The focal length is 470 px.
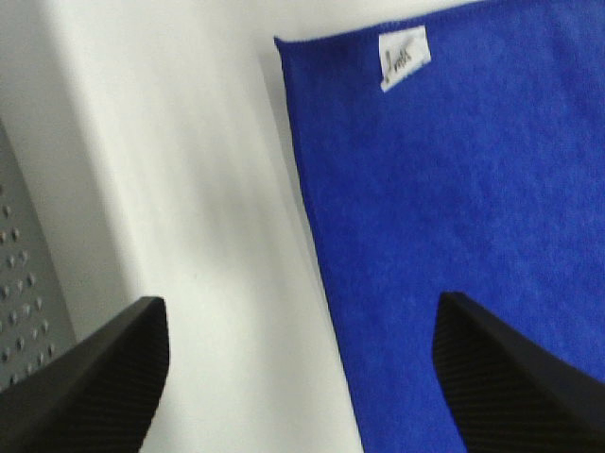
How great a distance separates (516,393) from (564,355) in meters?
0.223

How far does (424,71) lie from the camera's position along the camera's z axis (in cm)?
25.4

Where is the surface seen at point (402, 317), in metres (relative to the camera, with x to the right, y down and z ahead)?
(0.056, 0.062, 0.259)

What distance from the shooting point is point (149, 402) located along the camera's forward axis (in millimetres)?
106

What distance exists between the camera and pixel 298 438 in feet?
0.847

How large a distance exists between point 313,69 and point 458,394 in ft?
0.608

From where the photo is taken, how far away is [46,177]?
0.242 metres

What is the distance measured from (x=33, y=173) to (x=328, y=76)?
0.528 feet

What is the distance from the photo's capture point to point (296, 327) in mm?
255

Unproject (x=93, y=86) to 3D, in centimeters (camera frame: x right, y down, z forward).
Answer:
(-10.7, -6.2, 24.2)

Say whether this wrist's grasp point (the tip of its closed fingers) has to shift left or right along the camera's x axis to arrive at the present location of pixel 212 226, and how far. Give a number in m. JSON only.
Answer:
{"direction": "left", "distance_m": 0.047}

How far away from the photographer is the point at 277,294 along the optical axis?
0.833 feet

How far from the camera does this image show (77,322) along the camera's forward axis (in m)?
0.246

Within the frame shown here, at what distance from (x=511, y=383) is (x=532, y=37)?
0.231 meters

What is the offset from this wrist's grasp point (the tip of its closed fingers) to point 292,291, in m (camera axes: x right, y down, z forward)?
(-0.004, 0.015, 0.134)

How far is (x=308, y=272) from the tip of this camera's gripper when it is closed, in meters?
0.134

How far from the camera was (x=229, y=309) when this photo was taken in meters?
0.252

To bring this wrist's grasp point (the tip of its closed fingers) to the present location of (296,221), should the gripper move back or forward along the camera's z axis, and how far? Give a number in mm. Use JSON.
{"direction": "forward", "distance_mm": 132}

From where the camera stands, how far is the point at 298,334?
0.256 m

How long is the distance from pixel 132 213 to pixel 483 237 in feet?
0.626

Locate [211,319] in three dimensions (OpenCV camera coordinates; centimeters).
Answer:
(-4.8, 6.1, 25.2)

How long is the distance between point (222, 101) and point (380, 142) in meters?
0.088
